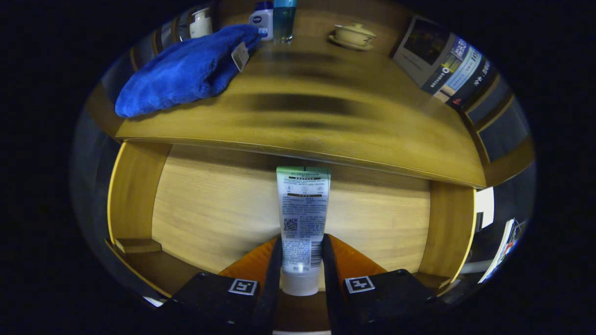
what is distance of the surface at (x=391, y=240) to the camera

The camera sees the surface at (x=391, y=240) at a depth of 8.4 inches.

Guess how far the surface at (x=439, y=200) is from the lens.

The surface at (x=439, y=200) is at a depth of 8.3 inches.

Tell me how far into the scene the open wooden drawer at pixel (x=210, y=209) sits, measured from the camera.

The z-distance from the camera to the open wooden drawer at pixel (x=210, y=209) is 8.4 inches.

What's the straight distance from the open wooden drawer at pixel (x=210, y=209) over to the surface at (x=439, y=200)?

The Euclidean distance from the open wooden drawer at pixel (x=210, y=209) to the surface at (x=439, y=200) measures 16.1 inches.

